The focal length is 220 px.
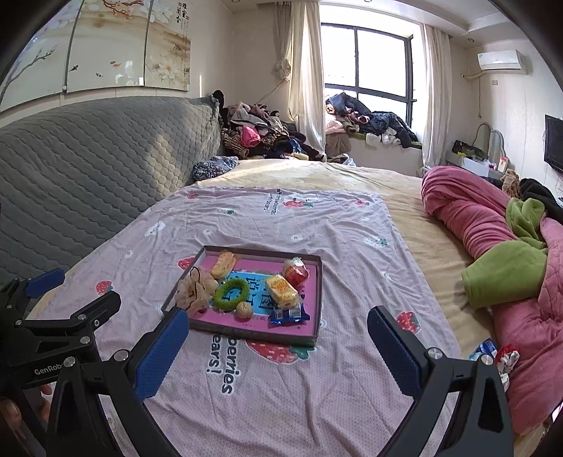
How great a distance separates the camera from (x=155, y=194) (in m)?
0.951

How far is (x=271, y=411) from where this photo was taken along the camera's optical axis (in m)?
0.239

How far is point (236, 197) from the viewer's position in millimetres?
890

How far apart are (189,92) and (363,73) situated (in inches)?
103.75

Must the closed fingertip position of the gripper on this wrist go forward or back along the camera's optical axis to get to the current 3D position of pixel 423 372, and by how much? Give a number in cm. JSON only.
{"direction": "back", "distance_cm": 7.2}

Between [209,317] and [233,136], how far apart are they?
5.672 feet

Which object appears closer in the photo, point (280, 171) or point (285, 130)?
point (280, 171)

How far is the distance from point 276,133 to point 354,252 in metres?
1.711

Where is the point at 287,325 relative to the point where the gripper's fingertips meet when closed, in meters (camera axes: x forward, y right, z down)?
(0.251, 0.013, 0.111)

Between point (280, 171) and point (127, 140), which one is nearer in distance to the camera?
point (127, 140)

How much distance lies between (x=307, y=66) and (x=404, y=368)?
2810mm

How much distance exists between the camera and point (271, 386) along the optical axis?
0.906ft

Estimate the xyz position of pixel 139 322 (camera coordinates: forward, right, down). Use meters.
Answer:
(0.363, -0.293, 0.160)

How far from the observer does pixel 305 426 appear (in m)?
0.215

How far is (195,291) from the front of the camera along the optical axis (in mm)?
394

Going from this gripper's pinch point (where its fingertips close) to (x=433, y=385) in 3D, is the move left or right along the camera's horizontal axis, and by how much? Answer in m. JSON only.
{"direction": "right", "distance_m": 0.052}

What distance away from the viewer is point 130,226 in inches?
26.59

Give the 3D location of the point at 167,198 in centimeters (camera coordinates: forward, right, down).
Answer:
(88.3, -51.6, -21.8)

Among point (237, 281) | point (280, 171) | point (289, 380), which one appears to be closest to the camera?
point (289, 380)

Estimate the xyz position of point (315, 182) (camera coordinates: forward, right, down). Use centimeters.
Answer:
(111.8, 19.2, -34.0)

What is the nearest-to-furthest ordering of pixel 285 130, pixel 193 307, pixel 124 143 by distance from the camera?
pixel 193 307 → pixel 124 143 → pixel 285 130

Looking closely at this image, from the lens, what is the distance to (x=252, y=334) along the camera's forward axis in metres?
0.347

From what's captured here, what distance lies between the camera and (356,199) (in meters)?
0.877

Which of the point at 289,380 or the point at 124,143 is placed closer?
the point at 289,380

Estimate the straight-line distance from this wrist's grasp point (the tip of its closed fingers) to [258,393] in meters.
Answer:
0.229

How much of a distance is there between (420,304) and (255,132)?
1.824 meters

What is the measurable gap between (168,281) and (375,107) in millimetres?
3544
